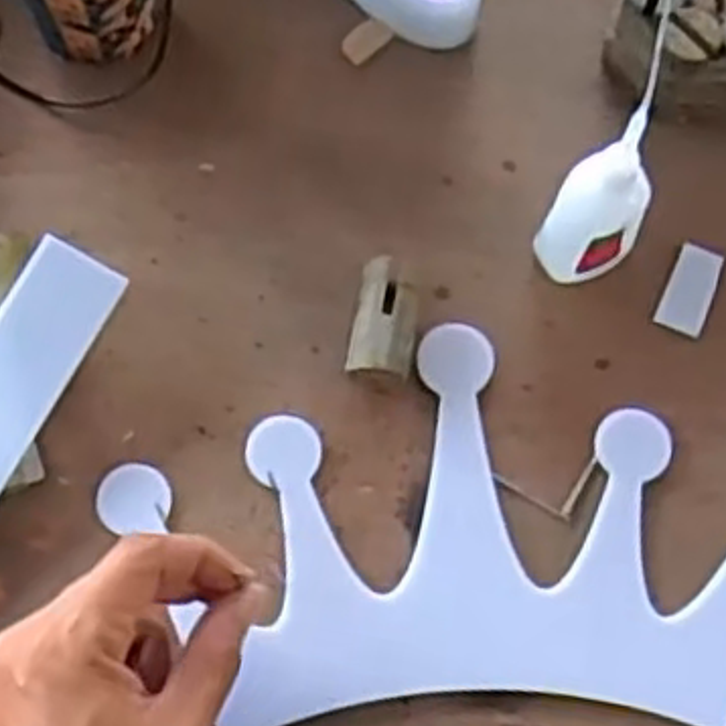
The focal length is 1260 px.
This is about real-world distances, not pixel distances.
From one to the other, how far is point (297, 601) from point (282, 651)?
2.0 centimetres

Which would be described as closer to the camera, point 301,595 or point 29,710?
point 29,710

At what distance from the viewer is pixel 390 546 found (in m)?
0.51

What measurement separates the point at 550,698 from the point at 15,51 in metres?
0.37

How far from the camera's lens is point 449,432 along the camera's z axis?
0.52 metres

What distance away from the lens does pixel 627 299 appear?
54.4cm

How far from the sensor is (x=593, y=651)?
49.5cm

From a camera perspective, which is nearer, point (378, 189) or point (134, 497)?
point (134, 497)

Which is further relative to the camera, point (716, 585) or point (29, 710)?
point (716, 585)

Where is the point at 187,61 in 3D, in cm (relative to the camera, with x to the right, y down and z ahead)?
(-7.9, -13.5, 56.9)

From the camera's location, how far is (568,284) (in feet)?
1.79

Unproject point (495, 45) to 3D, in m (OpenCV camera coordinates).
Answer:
(0.061, -0.145, 0.587)

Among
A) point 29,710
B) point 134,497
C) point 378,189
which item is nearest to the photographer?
point 29,710

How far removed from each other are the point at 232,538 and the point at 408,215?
0.530ft

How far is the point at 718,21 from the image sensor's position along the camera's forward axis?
20.87 inches

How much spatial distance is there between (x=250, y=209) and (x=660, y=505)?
213mm

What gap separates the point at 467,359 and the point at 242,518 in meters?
0.11

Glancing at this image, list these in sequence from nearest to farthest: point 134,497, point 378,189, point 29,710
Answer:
point 29,710 → point 134,497 → point 378,189

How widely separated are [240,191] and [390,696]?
0.22 m

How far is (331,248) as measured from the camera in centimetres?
54.7

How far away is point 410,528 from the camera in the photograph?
0.51 m

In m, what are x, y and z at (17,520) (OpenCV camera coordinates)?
(-0.140, 0.064, 0.505)

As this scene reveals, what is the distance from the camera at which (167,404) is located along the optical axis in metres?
0.52
